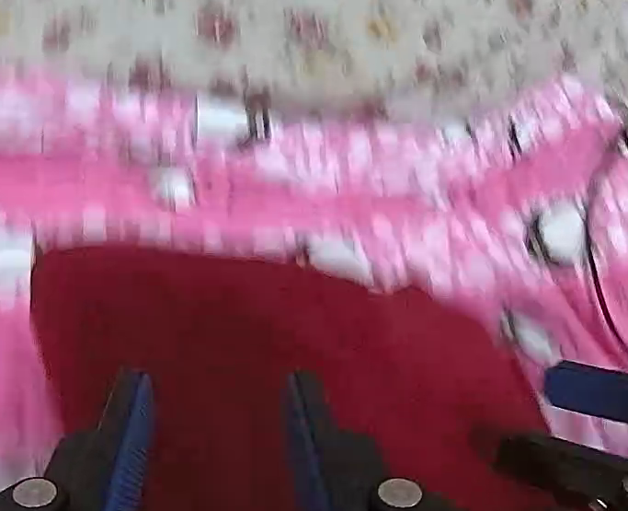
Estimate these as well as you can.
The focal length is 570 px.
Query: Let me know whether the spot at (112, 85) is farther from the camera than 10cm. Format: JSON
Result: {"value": true}
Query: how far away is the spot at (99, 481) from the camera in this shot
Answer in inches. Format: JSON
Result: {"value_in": 3.1}
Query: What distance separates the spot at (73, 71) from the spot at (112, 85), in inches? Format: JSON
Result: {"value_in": 1.0}
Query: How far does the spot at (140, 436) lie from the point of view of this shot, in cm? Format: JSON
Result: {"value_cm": 10.1}
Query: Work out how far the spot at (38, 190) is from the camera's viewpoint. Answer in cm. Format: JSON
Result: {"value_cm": 28.5}
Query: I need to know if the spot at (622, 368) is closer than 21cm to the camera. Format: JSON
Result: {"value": false}
